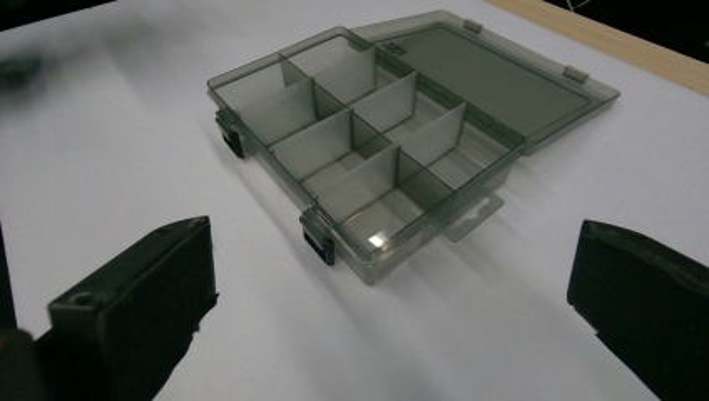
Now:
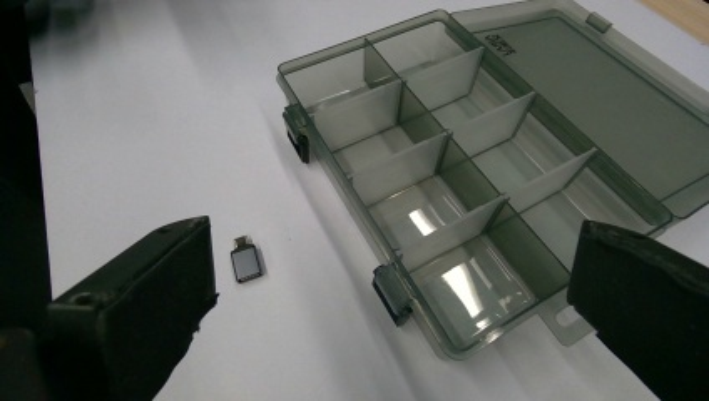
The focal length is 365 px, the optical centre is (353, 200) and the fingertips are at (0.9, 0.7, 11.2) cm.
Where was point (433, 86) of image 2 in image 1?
[340, 82]
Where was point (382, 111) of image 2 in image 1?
[300, 107]
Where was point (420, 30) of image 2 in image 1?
[326, 45]
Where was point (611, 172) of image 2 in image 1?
[482, 120]
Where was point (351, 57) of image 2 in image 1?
[271, 70]
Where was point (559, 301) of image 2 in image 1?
[448, 215]
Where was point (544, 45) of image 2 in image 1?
[432, 47]
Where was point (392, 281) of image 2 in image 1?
[312, 220]
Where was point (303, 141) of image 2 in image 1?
[234, 136]
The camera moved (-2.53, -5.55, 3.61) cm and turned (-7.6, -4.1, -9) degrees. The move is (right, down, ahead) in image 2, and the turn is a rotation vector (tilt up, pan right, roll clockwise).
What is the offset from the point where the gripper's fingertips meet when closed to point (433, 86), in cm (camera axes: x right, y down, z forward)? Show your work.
In image 1: (340, 82)
Lens distortion: small
Without the rotation = (340, 82) rotated by (7.6, 4.1, 9) degrees = (390, 27)
Disparity in y = 27 - 86 = -59 px
Pixels from centre = 27 - 200 = -173 px
Depth = (focal length · move down - pixels from centre · move ahead) / disparity = (365 · (-5.55) - (-173) · 3.61) / (-59) = (-2025.75 - (-624.53)) / (-59) = -1401.22 / (-59) = 23.7 cm
Right of the camera = (x - centre x) · depth / focal length = (433 - 353) · 23.7 / 365 = 5.2 cm
Down from the camera = (y - centre y) · depth / focal length = (86 - 200) · 23.7 / 365 = -7.4 cm
From the fingertips = (right, down, depth) - fingertips = (5.2, -7.4, 23.7) - (0.9, 0.7, 11.2) = (4.3, -8.1, 12.5) cm
Is that point where the fingertips would close? no
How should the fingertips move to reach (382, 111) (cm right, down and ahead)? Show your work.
In image 1: (300, 107)
Lens distortion: small
Without the rotation = (300, 107) rotated by (7.6, 4.1, 9) degrees = (344, 49)
Disparity in y = 49 - 111 = -62 px
Pixels from centre = 49 - 200 = -151 px
Depth = (focal length · move down - pixels from centre · move ahead) / disparity = (365 · (-5.55) - (-151) · 3.61) / (-62) = (-2025.75 - (-545.11)) / (-62) = -1480.64 / (-62) = 23.9 cm
Right of the camera = (x - centre x) · depth / focal length = (382 - 353) · 23.9 / 365 = 1.9 cm
Down from the camera = (y - centre y) · depth / focal length = (111 - 200) · 23.9 / 365 = -5.8 cm
From the fingertips = (right, down, depth) - fingertips = (1.9, -5.8, 23.9) - (0.9, 0.7, 11.2) = (1.0, -6.5, 12.7) cm
Is that point where the fingertips would close? no
